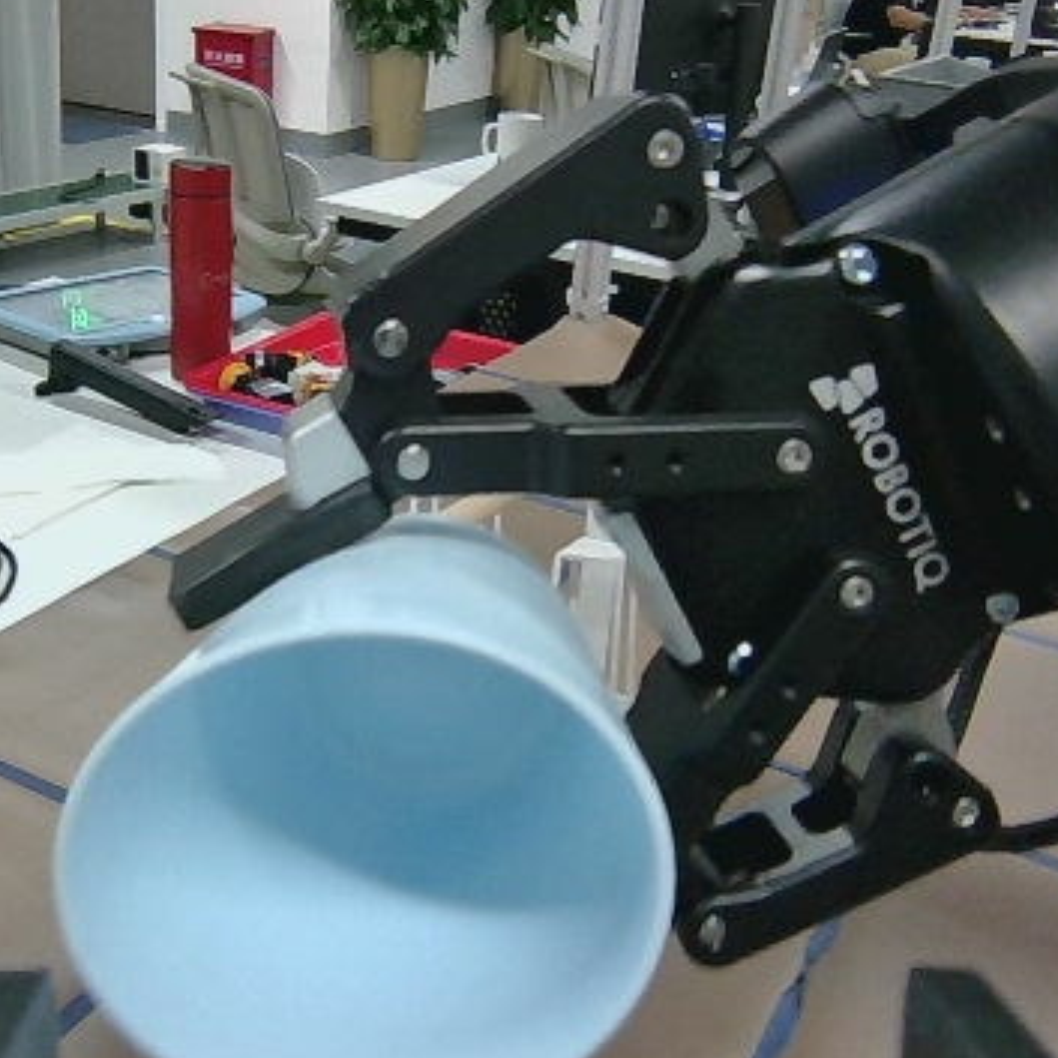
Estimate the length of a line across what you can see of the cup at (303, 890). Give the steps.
True size: about 7.8 cm
Opposite edges: (94, 995), (625, 730)
Size in the image = sqrt((625 - 94)^2 + (995 - 730)^2) = 593 px
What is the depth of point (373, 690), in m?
0.230
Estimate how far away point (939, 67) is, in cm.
24.3
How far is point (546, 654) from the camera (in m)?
0.181
